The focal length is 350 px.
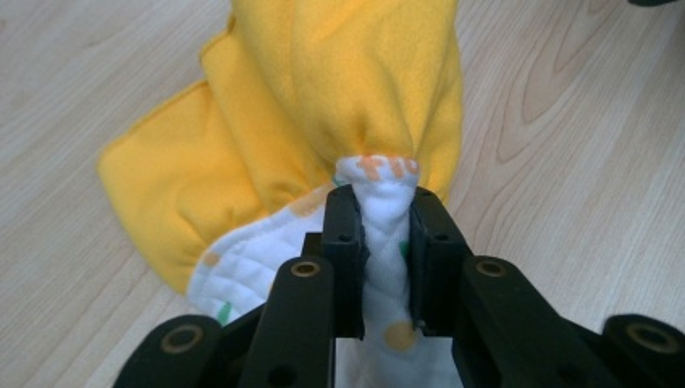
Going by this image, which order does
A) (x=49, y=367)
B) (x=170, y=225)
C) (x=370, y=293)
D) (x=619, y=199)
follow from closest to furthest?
(x=370, y=293), (x=170, y=225), (x=49, y=367), (x=619, y=199)

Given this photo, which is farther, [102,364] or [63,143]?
[63,143]

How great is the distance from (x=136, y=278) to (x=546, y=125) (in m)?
0.23

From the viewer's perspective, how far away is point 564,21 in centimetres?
20.8

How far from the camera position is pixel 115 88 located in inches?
7.47

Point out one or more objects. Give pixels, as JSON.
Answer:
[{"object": "tuft", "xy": [386, 219]}]

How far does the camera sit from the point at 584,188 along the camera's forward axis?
0.18m

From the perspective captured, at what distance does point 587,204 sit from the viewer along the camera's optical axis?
18.0 centimetres

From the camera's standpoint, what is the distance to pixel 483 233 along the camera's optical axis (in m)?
0.17

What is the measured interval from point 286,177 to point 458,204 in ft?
0.33

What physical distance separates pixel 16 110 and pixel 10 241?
7.0 cm

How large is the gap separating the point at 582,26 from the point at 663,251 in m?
0.13

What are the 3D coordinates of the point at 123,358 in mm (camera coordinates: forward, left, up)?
(157, 99, -74)

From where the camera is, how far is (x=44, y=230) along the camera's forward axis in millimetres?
170

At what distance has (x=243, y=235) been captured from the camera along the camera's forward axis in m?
0.12

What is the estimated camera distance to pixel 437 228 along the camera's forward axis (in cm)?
8.1

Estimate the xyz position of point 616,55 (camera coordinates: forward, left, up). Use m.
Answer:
(0.203, -0.159, 0.081)

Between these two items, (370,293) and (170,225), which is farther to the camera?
(170,225)
